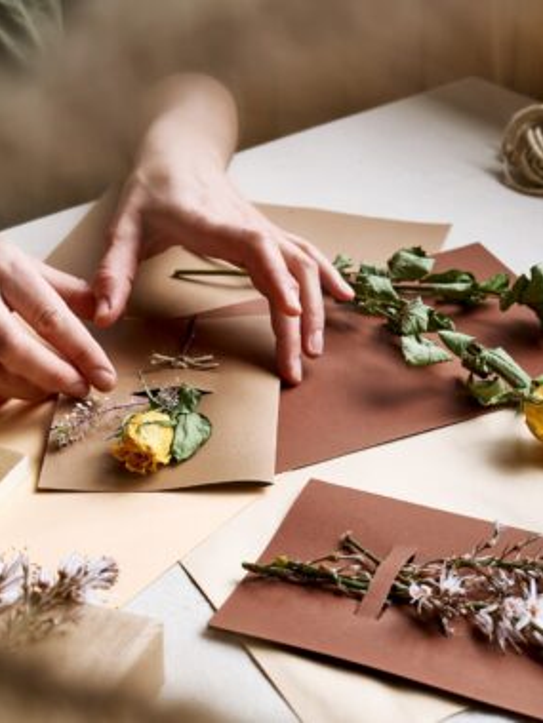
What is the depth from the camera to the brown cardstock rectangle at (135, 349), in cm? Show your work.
Edge pixels: (43, 446), (276, 444)
Actual size across the line of sight ≈ 14.0 cm
Apparent size = √((276 - 43)² + (446 - 444)²) = 233 px
Focal length ≈ 1130 px
Depth = focal length · actual size / apparent size = 1130 · 14.0 / 233 = 67.9 cm
